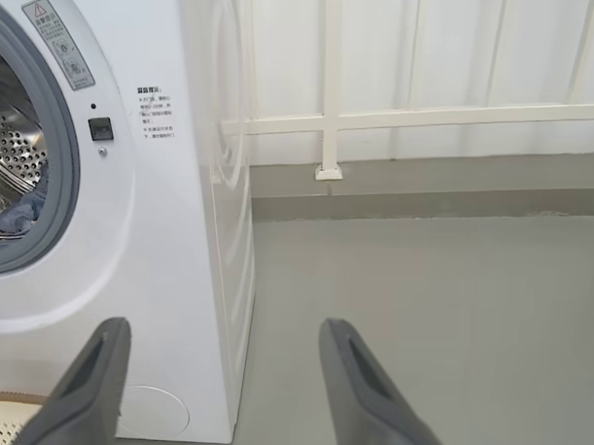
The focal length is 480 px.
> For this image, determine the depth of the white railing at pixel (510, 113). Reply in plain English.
The distance between the lens and the white railing at pixel (510, 113) is 124 centimetres.
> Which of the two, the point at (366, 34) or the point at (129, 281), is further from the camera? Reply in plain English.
Between the point at (366, 34) and the point at (129, 281), the one lying at greater depth is the point at (366, 34).
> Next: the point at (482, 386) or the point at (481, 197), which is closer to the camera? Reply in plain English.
Between the point at (482, 386) and the point at (481, 197), the lens is nearest to the point at (482, 386).
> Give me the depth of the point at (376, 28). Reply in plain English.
From the look of it, the point at (376, 28) is 118 centimetres from the camera.
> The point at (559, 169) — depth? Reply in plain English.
From where the picture was taken, the point at (559, 169) is about 133 centimetres away.
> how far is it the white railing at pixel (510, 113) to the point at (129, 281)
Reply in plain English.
A straight line from the white railing at pixel (510, 113) to the point at (129, 281) would be 106 centimetres long.
